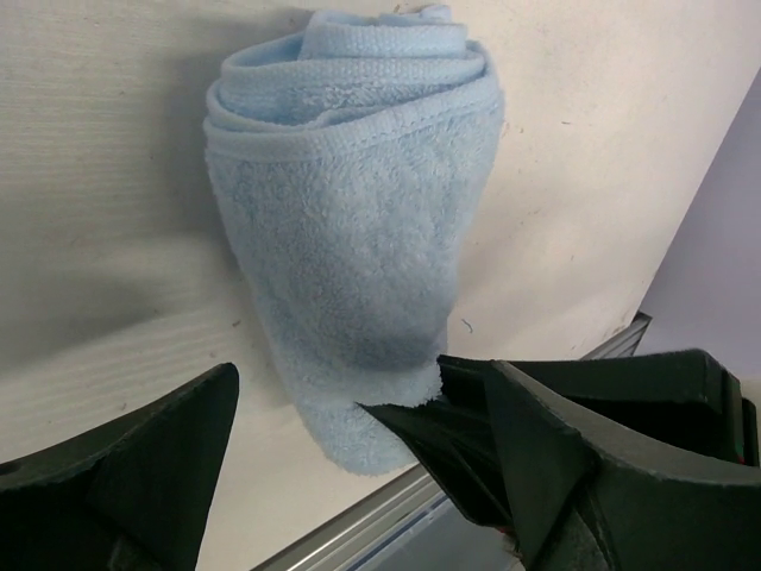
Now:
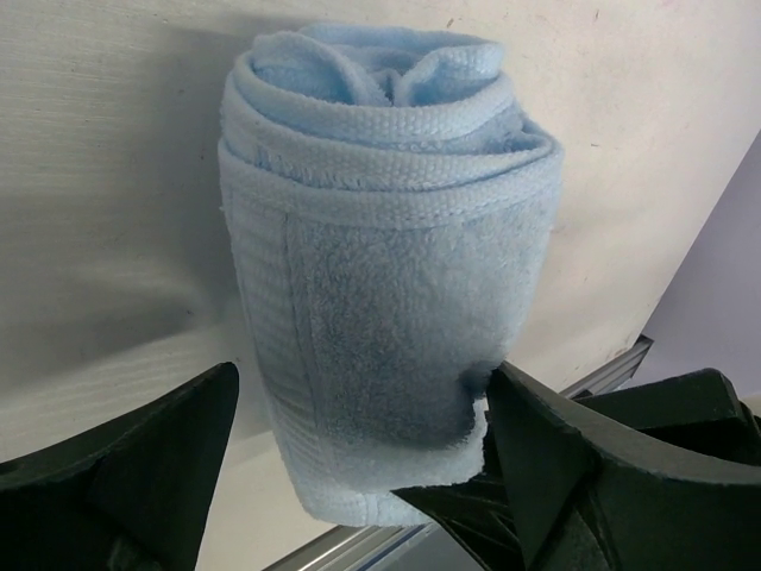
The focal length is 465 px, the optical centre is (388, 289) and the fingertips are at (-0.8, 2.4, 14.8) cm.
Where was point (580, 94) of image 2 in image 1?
[545, 72]
